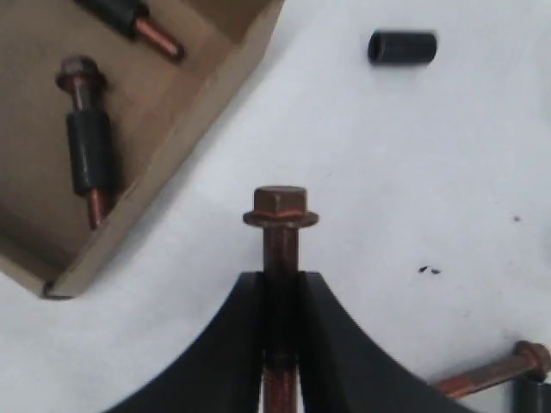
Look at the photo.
Using depth, how far is the surface at (505, 151) from the surface at (523, 373)?
around 118 mm
Looking at this photo, is the surface at (523, 373) farther from the camera than the surface at (221, 380)?
yes
Distance, the surface at (454, 136) to the surface at (221, 380)?
around 211 mm
What distance separates the surface at (213, 388) from the camera?
around 66 mm
Please report the distance between the lens and the surface at (306, 32).
around 230 mm
whats closer to the camera the surface at (454, 136) or the surface at (167, 305)
the surface at (167, 305)
The surface at (167, 305) from the surface at (213, 388), distance?
around 126 mm
Give me the range from the camera to the surface at (505, 151).
around 245 mm
